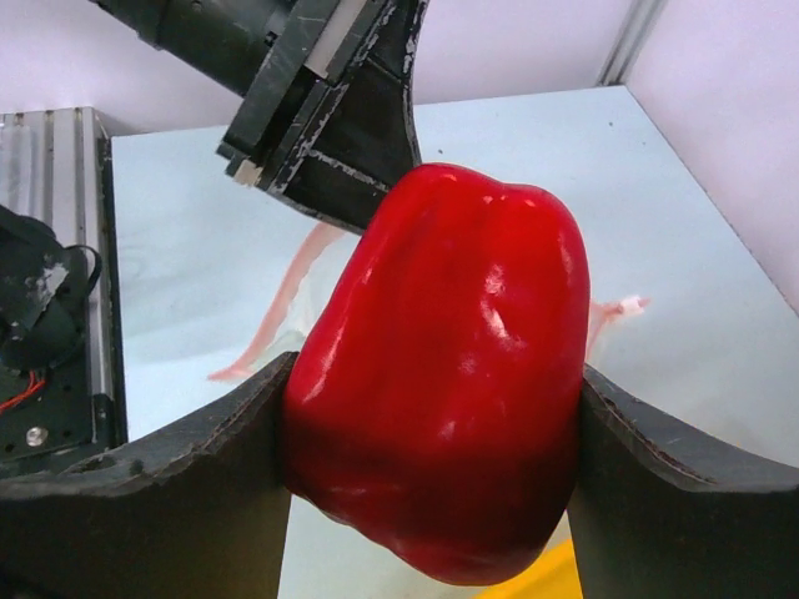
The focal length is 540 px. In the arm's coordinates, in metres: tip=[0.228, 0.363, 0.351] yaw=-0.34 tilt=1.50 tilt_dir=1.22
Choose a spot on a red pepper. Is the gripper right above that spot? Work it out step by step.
Red pepper: pixel (453, 287)
Where the gripper would land: (429, 363)
Offset right in the image: about -0.001 m
Offset up in the image: about -0.004 m
Image right, in the arm's axes = (cos(yaw), sin(yaw)) = (cos(-0.34), sin(-0.34)) = (0.943, -0.333)
Image up, in the arm's axes = (-sin(yaw), cos(yaw)) = (0.333, 0.943)
Move = offset right * image right + offset up * image up = -0.001 * (0.943, -0.333) + (-0.004) * (0.333, 0.943) = (-0.002, -0.003) m
Goal = tip + move = (0.228, 0.363) + (-0.002, -0.003) = (0.226, 0.360) m
Length of the move = sqrt((-0.002)^2 + (-0.003)^2) = 0.004 m
Lined up (within 0.02 m)? 0.004 < 0.02, so yes
